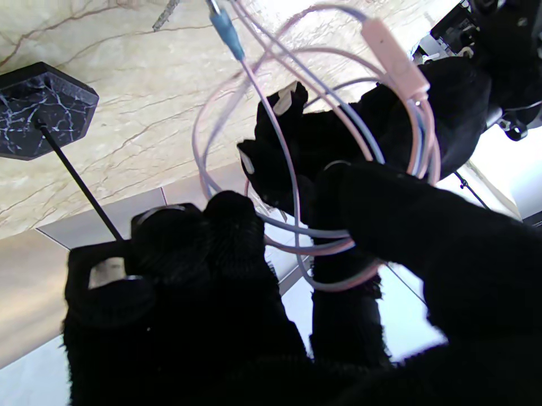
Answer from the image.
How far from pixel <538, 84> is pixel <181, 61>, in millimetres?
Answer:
283
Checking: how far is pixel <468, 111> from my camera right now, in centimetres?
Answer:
16.3
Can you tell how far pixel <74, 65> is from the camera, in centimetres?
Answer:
23.1
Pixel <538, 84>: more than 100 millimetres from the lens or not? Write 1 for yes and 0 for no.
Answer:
1
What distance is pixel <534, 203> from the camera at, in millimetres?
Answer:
4108
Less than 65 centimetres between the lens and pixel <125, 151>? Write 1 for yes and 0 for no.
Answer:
1
